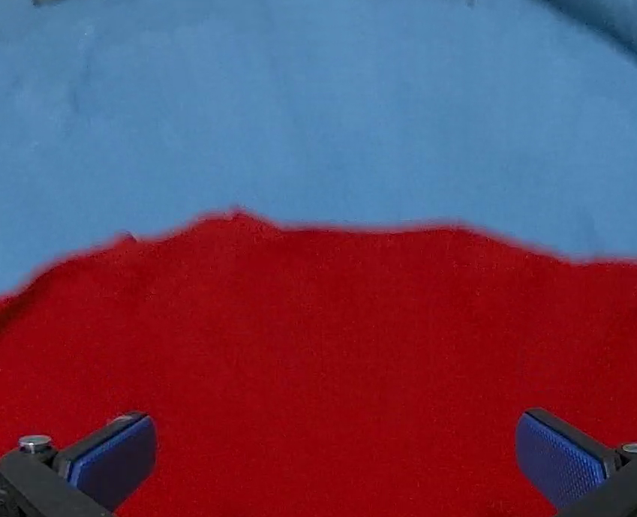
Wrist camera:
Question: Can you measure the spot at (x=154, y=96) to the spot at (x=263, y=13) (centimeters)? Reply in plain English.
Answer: Close to 25.7 cm.

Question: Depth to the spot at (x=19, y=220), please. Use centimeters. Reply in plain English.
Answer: Roughly 34.9 cm from the viewpoint.

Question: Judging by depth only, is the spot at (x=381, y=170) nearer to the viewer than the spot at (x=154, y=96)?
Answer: yep

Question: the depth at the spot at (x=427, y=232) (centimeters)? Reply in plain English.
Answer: Close to 31.0 cm.

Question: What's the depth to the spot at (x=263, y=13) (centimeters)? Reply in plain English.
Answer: It's roughly 66.5 cm from the lens.

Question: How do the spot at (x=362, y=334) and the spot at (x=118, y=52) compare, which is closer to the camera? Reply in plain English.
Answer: It looks like the spot at (x=362, y=334) is nearer.

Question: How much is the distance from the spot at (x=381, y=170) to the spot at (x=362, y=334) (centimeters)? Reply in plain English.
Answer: Somewhere around 14.7 cm.

